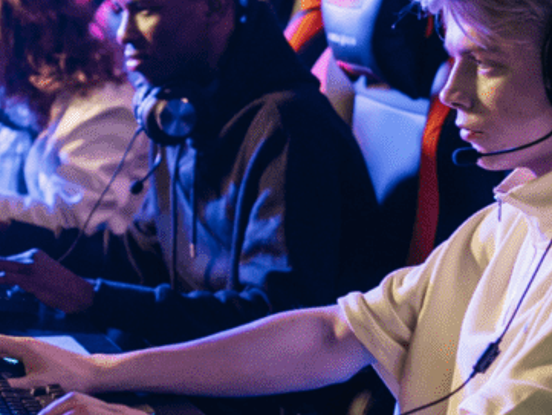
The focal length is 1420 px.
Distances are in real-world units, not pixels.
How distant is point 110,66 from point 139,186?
24.9 inches

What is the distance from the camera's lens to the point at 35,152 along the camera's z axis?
8.36 feet

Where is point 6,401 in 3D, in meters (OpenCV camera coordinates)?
(-0.23, 0.16, 1.20)

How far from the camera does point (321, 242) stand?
1.68m

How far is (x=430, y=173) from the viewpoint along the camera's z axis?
174 cm

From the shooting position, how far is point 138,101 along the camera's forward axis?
189cm

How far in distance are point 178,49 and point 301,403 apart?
20.4 inches

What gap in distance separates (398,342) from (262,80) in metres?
0.59

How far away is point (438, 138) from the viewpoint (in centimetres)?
172

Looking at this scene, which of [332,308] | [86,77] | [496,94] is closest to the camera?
[496,94]

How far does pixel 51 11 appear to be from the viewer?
101 inches

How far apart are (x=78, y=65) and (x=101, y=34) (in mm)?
244

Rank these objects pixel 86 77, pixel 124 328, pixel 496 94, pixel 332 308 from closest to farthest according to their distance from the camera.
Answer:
pixel 496 94 → pixel 332 308 → pixel 124 328 → pixel 86 77

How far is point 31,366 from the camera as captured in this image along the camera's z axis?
131 cm

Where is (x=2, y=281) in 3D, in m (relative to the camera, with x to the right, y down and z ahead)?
(-0.32, 0.08, 1.64)

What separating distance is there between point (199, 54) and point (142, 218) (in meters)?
0.31

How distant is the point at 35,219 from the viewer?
233 cm

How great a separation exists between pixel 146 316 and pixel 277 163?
0.24 meters

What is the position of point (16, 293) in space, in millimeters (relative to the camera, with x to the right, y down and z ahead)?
(-309, 102, 1686)

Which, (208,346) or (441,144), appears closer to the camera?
(208,346)

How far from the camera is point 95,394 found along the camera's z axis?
1.33 metres

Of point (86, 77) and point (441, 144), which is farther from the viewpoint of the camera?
point (86, 77)
